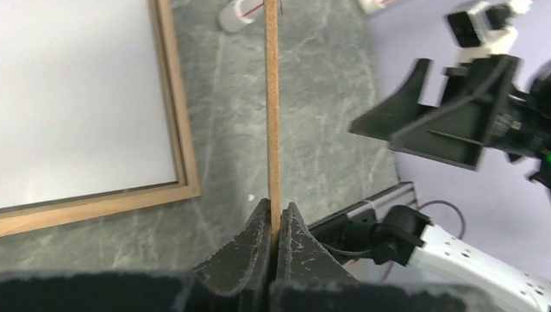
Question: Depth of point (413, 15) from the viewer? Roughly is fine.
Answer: I'd estimate 80 cm.

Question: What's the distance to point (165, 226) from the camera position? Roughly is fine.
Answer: It's 45 cm away.

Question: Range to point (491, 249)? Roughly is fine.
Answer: 76 cm.

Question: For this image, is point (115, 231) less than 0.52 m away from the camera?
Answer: Yes

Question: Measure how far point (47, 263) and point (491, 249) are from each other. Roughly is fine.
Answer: Best guess: 79 cm.

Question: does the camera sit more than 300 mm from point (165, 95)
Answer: Yes

